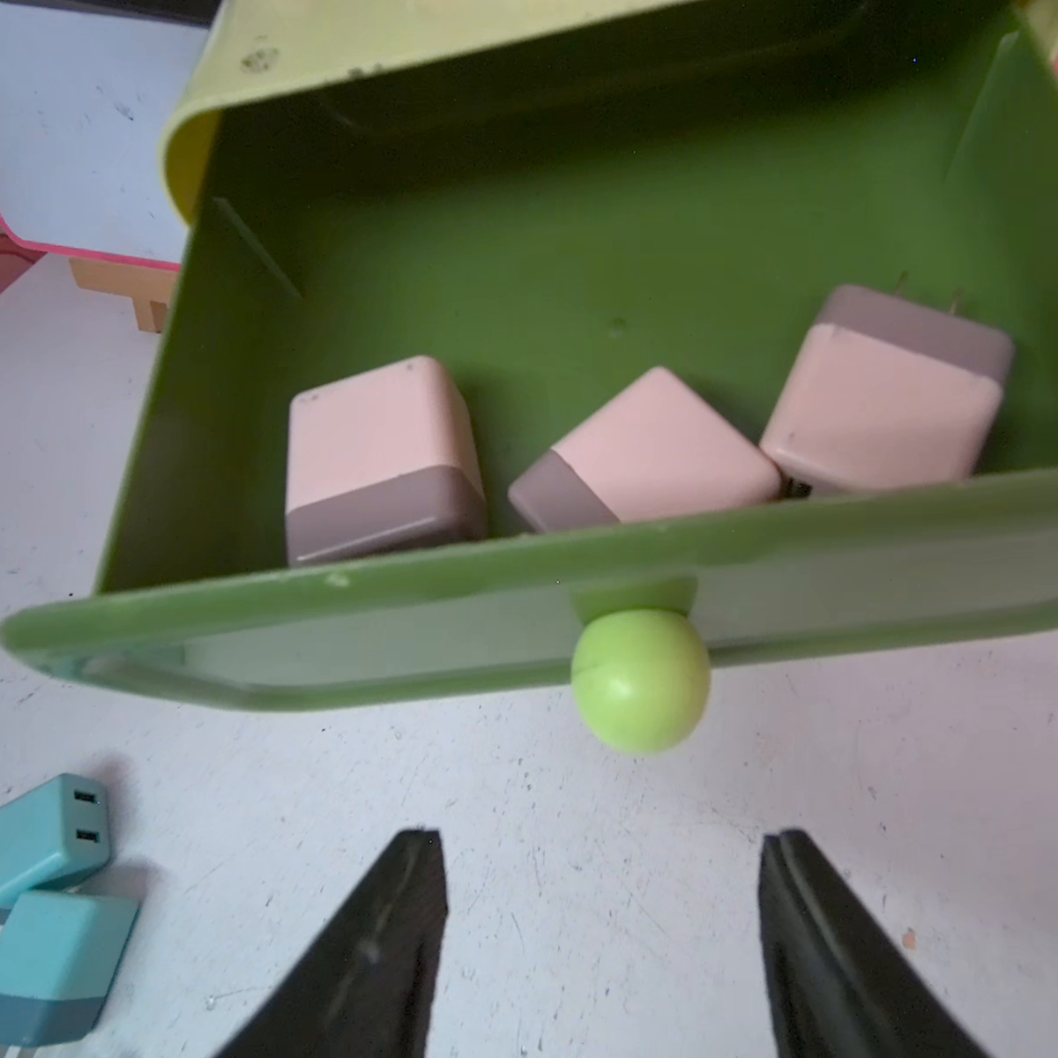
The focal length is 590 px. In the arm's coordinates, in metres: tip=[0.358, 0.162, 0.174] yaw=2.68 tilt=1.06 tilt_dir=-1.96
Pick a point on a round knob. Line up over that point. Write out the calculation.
Round knob: at (641, 679)
Going straight down, the gripper lands at: (666, 918)
Gap right in the picture ≈ 0.006 m, ignoring height (the point only appears left of the landing spot because of the viewpoint)
Gap up in the picture ≈ 0.022 m
Picture right, in the arm's axes = (cos(yaw), sin(yaw)) = (cos(2.68), sin(2.68)) = (-0.895, 0.445)
Picture up, in the arm's axes = (-sin(yaw), cos(yaw)) = (-0.445, -0.895)
Move = gap right × picture right + gap up × picture up = 0.006 × (-0.895, 0.445) + 0.022 × (-0.445, -0.895) = (-0.015, -0.017) m
New position = tip + move = (0.358, 0.162) + (-0.015, -0.017) = (0.343, 0.145) m
Length of the move = √((-0.015)² + (-0.017)²) = 0.023 m
Lined up already (within 0.02 m)? 0.023 ≥ 0.02, so no
